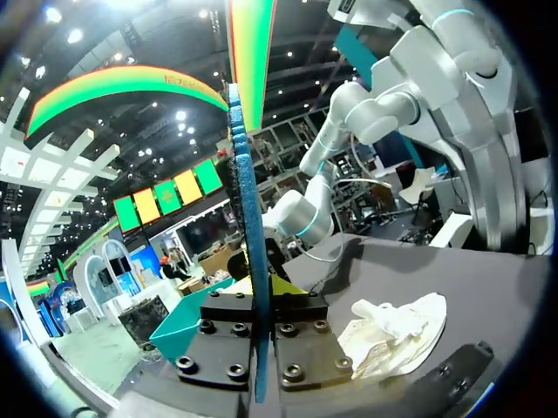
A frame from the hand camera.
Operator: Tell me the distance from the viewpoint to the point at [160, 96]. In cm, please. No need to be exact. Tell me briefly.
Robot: Relative to the camera, the point at [160, 96] sits at a depth of 355 centimetres.
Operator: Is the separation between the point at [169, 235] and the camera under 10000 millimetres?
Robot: Yep.
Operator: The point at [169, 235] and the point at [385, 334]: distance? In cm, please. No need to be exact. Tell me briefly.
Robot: The real-world distance between the point at [169, 235] and the point at [385, 334] is approximately 677 centimetres.
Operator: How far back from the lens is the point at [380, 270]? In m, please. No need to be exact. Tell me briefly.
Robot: The distance from the camera to the point at [380, 270] is 0.48 metres.
